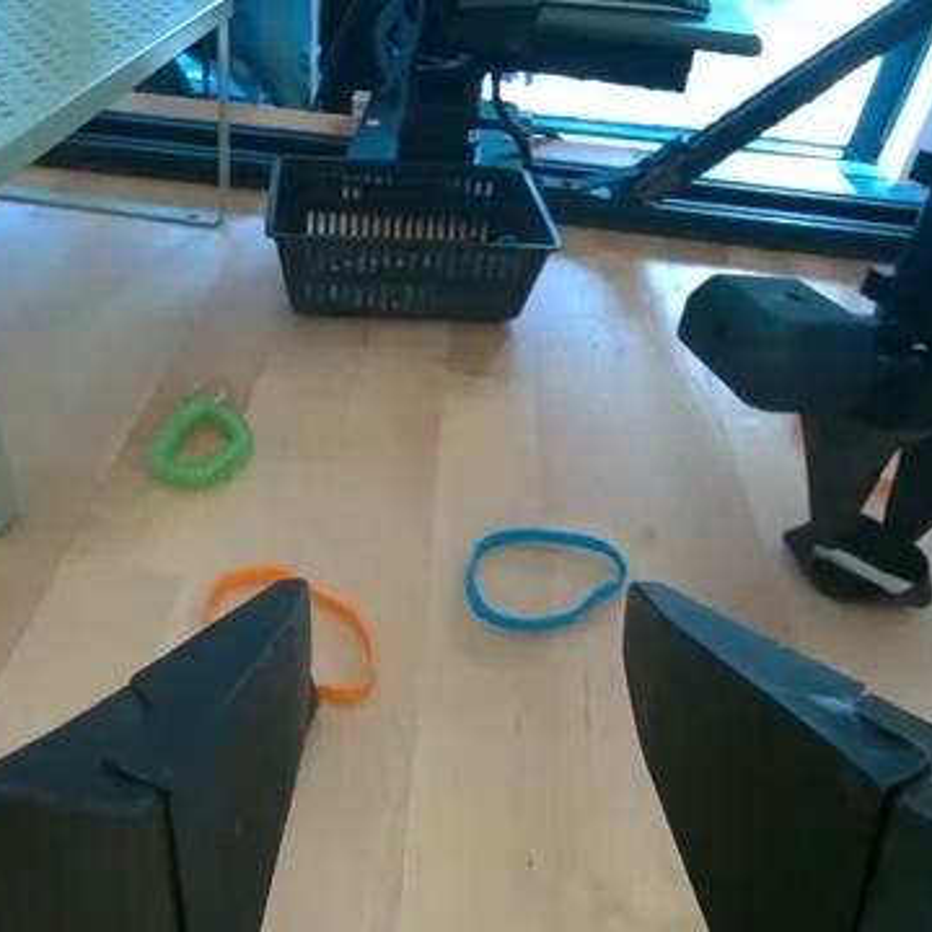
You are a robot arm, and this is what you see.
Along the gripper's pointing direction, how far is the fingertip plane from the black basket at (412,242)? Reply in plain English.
Projected onto the approach axis, the distance from the fingertips to the black basket at (412,242) comes to 35.5 centimetres.

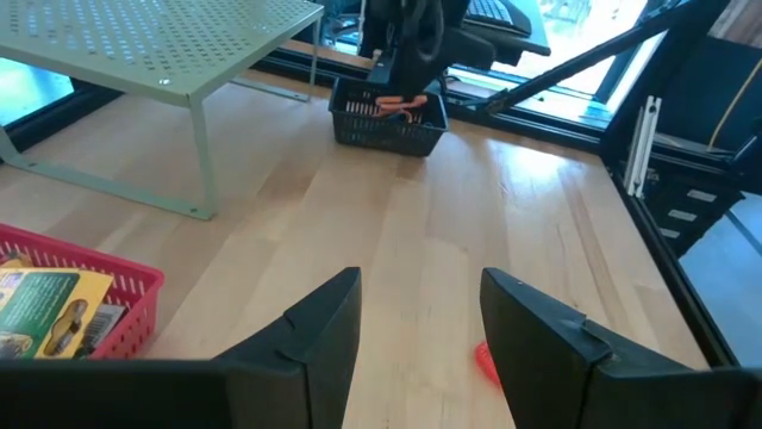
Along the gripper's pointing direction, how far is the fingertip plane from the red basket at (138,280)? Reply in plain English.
Projected onto the approach axis, the distance from the fingertips to the red basket at (138,280) comes to 13.1 centimetres.

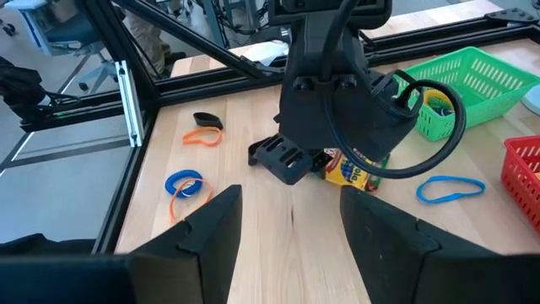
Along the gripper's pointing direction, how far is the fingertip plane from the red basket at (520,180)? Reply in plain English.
Projected onto the approach axis, the distance from the fingertips to the red basket at (520,180) comes to 15.8 centimetres.

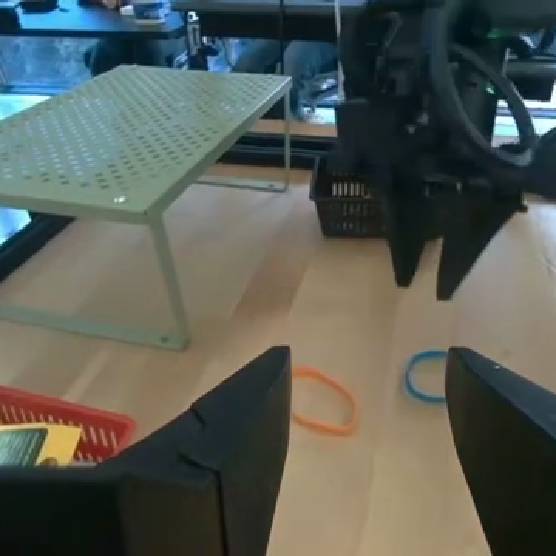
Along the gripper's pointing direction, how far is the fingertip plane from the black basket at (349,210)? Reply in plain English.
Projected onto the approach axis, the distance from the fingertips to the black basket at (349,210) comes to 41.0 centimetres.

